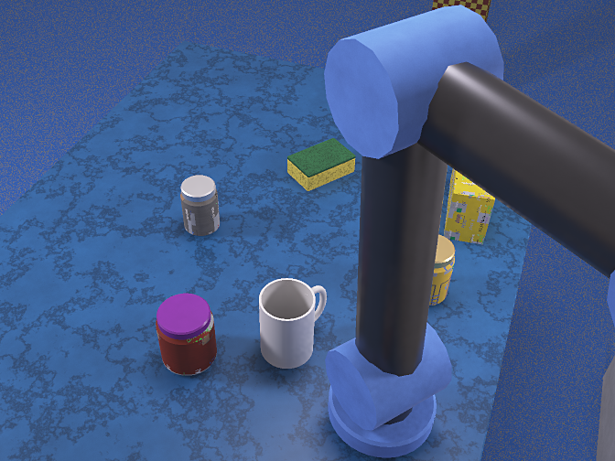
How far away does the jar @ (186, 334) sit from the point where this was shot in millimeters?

Relative to the camera, the jar @ (186, 334) sits at a depth of 940 millimeters.

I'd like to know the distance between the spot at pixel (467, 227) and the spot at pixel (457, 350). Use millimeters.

The vector from the spot at pixel (467, 227) to the spot at pixel (457, 350) has a length of 243 millimeters.

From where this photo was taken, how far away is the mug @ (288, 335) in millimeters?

In camera coordinates, the mug @ (288, 335) has a depth of 967 millimeters.

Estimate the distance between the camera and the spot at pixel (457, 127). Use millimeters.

The range from the camera to the spot at pixel (457, 127) is 587 millimeters.

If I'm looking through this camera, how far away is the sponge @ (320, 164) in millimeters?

From where the picture was taken, the sponge @ (320, 164) is about 1315 millimeters away.

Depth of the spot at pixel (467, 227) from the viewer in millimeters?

The camera is separated from the spot at pixel (467, 227) by 1204 millimeters.

